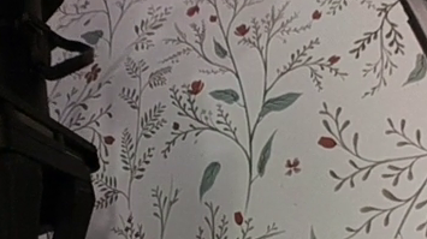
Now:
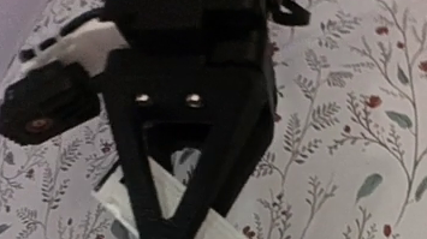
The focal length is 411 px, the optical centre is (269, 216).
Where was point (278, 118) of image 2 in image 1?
[111, 140]
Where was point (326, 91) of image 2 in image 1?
[149, 95]
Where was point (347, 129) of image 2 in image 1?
[175, 126]
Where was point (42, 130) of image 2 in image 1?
moved
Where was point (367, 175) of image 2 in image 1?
[205, 167]
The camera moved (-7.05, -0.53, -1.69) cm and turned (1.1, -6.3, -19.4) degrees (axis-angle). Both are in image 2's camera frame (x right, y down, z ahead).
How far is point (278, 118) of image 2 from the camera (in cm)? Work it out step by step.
In image 1: (111, 140)
Lens distortion: too large to triangulate
Estimated depth ≈ 32.6 cm
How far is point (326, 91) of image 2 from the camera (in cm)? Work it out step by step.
In image 1: (149, 95)
Lens distortion: too large to triangulate
Estimated depth ≈ 32.2 cm
